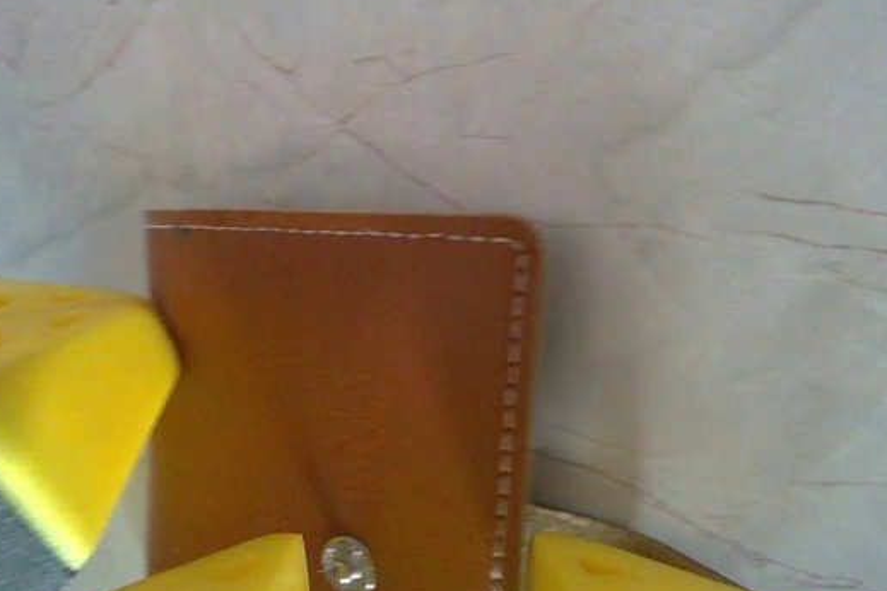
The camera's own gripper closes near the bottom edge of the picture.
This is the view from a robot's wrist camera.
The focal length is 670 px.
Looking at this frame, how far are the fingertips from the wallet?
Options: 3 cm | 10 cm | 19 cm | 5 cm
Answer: 3 cm
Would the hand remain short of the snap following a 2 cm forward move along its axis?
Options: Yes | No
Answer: No
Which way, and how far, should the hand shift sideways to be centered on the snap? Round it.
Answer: Left 1 cm
